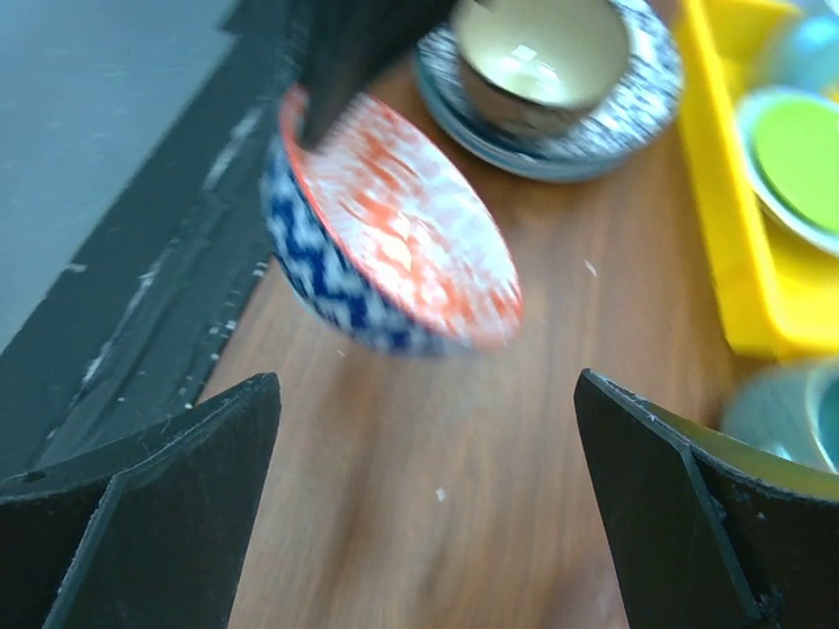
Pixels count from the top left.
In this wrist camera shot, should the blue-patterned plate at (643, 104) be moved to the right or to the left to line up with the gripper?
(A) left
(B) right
A

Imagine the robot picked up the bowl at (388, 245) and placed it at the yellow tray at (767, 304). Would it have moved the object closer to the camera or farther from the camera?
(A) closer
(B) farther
B

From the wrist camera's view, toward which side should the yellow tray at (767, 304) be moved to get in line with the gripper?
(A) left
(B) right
A

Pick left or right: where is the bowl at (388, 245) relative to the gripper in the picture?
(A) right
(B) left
B

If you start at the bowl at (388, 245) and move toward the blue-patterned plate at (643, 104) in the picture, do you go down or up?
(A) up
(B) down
A

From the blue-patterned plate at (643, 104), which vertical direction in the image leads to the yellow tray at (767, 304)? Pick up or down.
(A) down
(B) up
A

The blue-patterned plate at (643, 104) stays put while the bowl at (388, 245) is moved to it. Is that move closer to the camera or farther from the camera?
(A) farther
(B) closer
A

